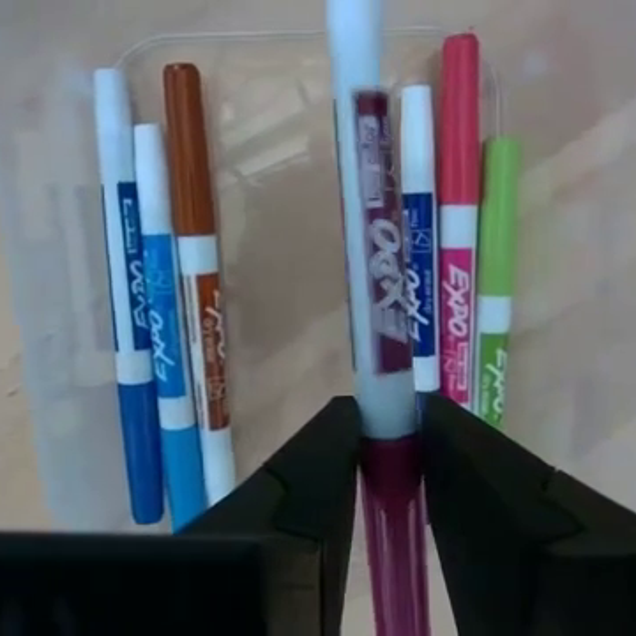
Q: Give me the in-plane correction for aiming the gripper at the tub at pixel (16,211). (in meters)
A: left 0.102 m / up 0.029 m
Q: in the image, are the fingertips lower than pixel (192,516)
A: no
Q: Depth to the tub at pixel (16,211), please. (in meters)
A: 0.171 m
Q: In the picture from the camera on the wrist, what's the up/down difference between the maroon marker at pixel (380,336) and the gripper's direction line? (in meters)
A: up 0.022 m
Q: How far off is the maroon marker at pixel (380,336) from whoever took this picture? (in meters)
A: 0.091 m
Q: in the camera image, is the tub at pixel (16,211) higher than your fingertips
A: yes
